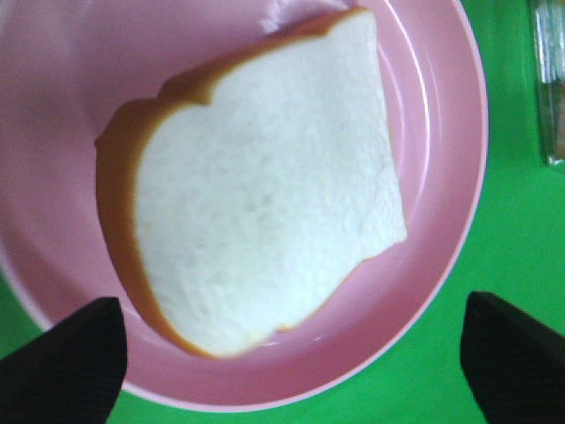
The lateral shift required before the jaws line up with the plate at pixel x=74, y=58 is 7.5 cm left.
Measured along the approach axis, the fingertips are short of the plate by 6.9 cm.
Relative to where the jaws point in the wrist view, the plate is 6.2 cm up.
